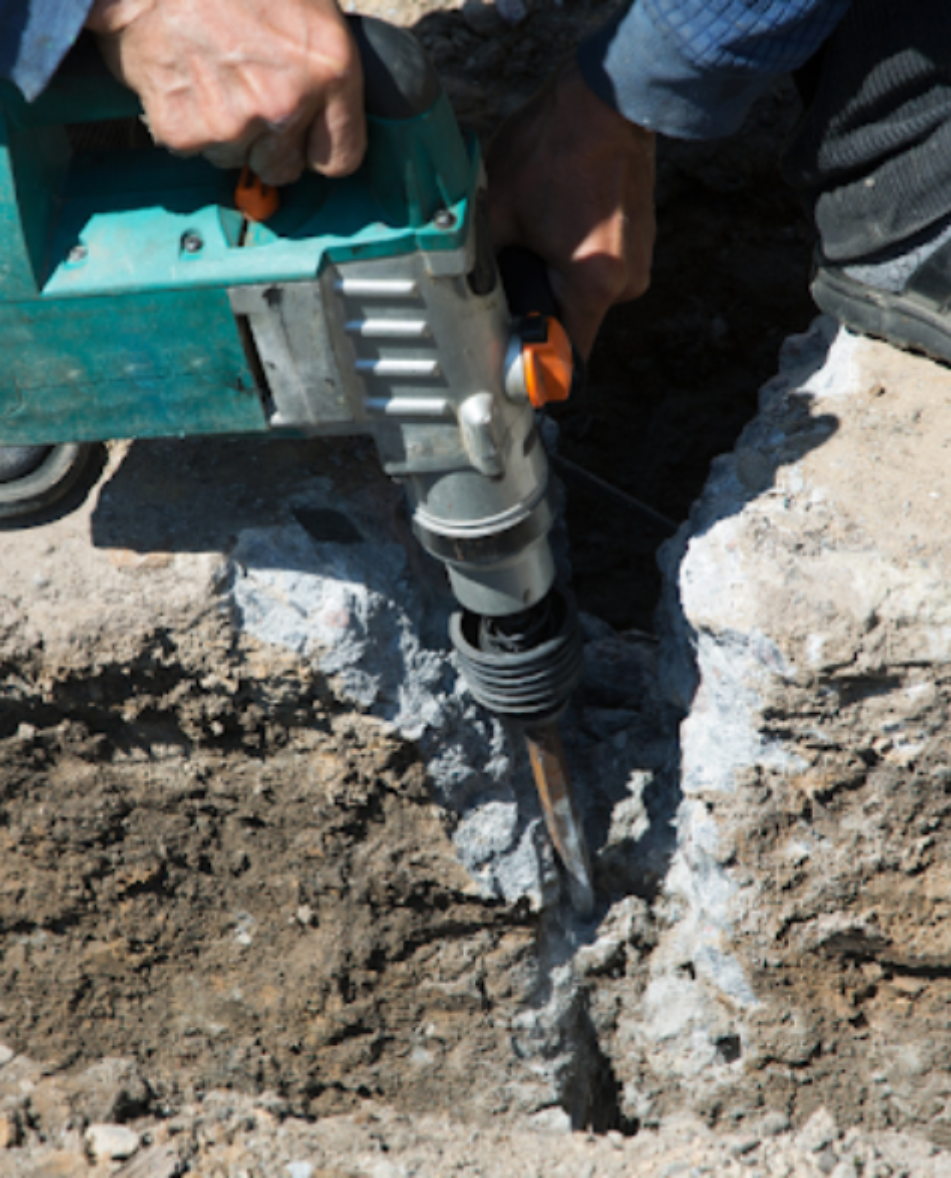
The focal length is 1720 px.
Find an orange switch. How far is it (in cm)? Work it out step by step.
Location: (546, 360)
Endpoints: (542, 316), (548, 402)
Size in the image = √((548 - 542)² + (402 - 316)²) = 86 px
Physical size ≈ 5.4 cm
Depth = focal length × physical size / size in the image = 1720 × 5.4 / 86 = 108.0 cm
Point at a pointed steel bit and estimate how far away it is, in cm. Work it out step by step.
Location: (560, 811)
Endpoints: (538, 725), (588, 916)
Size in the image = √((588 - 538)² + (916 - 725)²) = 197 px
Physical size ≈ 14.8 cm
Depth = focal length × physical size / size in the image = 1720 × 14.8 / 197 = 129.2 cm
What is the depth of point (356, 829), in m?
1.318
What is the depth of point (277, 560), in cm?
122.6
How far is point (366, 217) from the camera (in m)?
1.019
